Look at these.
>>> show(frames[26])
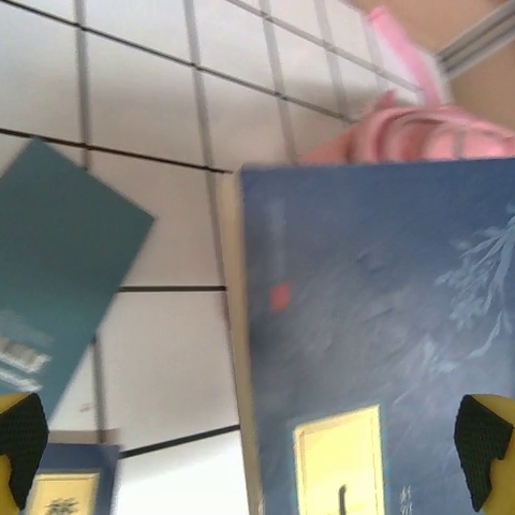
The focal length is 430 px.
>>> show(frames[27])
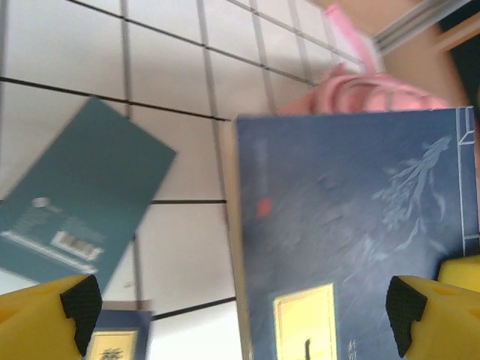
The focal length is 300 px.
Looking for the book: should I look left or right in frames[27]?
left
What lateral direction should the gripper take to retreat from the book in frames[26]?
right
